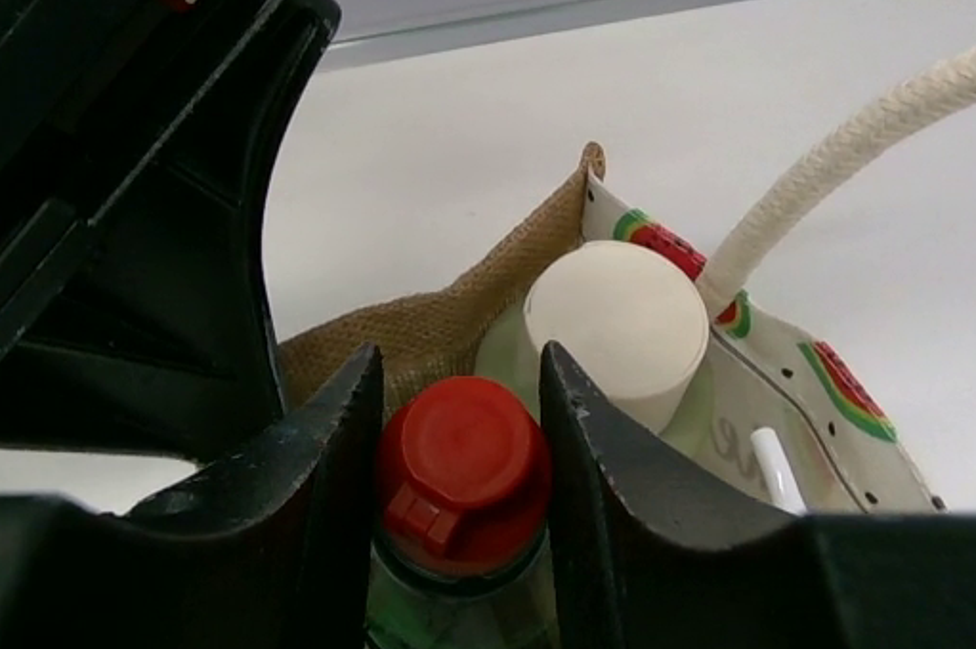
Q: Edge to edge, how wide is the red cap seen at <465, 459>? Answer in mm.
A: Something like 27 mm.
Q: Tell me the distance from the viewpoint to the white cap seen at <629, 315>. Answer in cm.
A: Around 19.0 cm.
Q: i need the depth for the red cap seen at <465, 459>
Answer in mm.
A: Depth: 115 mm.
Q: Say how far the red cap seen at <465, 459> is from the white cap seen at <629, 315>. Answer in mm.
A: Roughly 87 mm.
